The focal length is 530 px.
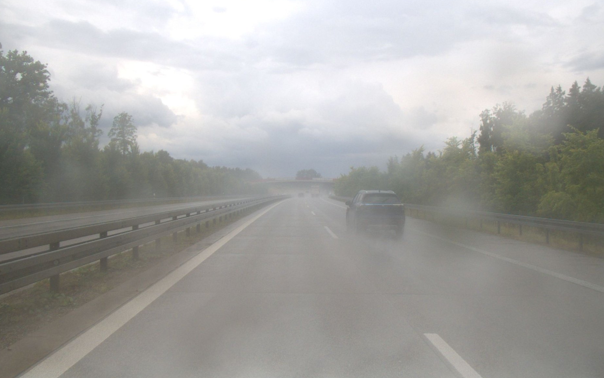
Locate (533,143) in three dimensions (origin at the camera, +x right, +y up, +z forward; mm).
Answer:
(11487, 2162, 25985)

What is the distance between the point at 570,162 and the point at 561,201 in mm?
1562

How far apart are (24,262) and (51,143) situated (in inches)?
1473

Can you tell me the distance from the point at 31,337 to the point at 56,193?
4155cm

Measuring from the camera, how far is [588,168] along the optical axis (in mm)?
20809

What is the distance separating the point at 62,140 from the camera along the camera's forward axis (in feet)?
137

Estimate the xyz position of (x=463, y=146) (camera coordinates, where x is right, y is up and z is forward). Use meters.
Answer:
(11.13, 2.78, 36.21)

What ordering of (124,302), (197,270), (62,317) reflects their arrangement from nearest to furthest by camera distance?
(62,317) → (124,302) → (197,270)

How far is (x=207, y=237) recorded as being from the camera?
17.6 meters

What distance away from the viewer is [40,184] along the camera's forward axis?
37.9 meters

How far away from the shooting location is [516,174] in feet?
83.9

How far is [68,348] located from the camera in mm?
5109

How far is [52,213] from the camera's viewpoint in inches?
270

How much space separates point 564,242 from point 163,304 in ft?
51.6

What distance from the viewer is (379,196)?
1655 cm

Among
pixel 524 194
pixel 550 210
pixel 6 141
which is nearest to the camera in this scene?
pixel 550 210

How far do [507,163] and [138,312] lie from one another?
25.1 meters

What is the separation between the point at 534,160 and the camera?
25677 mm

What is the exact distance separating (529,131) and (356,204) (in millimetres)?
13470

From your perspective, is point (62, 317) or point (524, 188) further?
point (524, 188)

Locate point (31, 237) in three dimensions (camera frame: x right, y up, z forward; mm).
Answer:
(-3410, -584, 6643)

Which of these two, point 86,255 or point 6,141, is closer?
point 86,255

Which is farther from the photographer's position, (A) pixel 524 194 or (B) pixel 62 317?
(A) pixel 524 194
